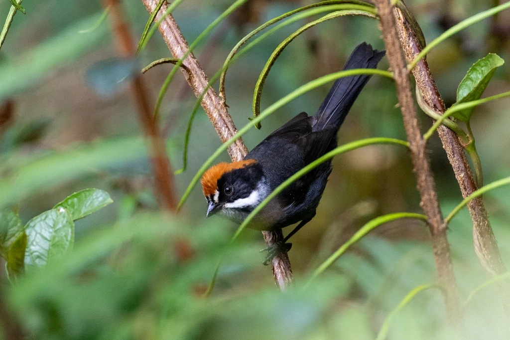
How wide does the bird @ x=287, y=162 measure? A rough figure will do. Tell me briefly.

Roughly 54 mm.

